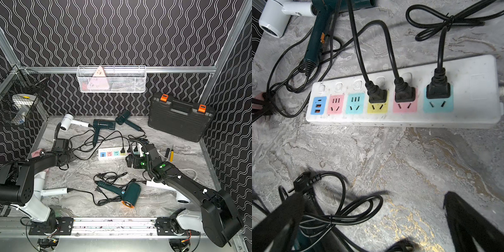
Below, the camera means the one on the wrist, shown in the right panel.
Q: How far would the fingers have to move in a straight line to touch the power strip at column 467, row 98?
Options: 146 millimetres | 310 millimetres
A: 146 millimetres
